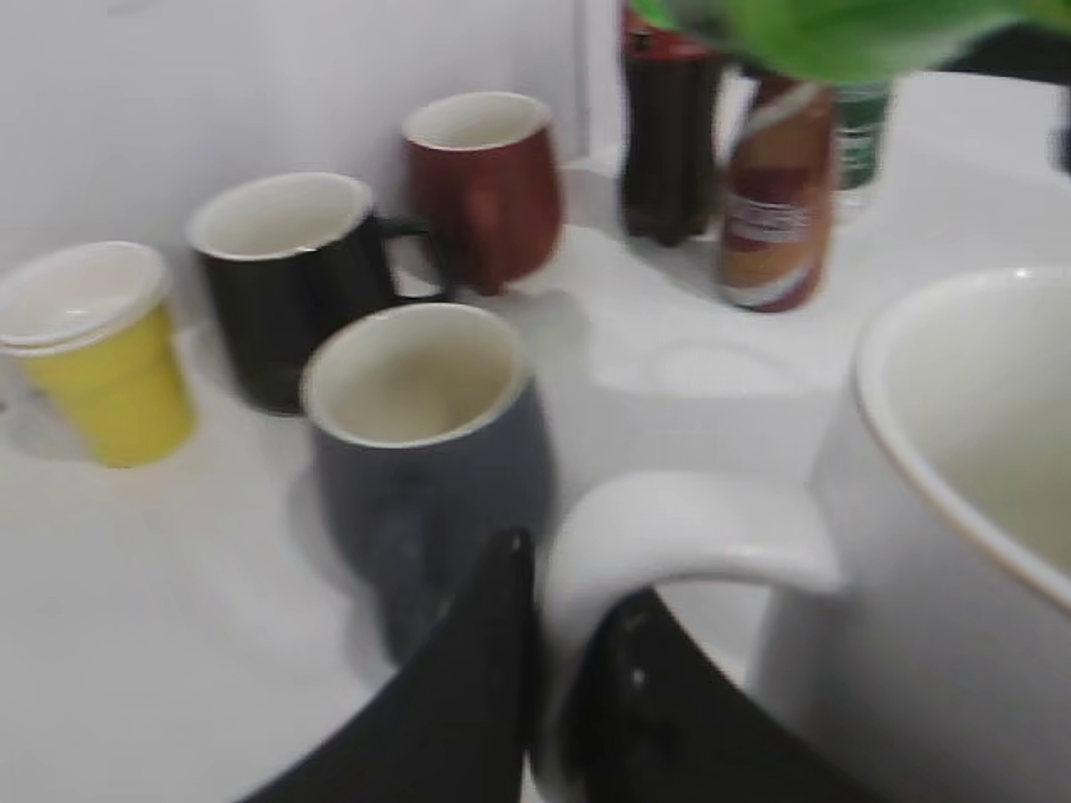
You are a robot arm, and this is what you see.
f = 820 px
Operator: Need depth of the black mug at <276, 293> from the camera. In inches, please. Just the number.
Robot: 14.2
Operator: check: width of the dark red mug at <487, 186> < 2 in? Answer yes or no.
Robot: No.
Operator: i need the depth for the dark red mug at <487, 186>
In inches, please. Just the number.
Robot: 16.9
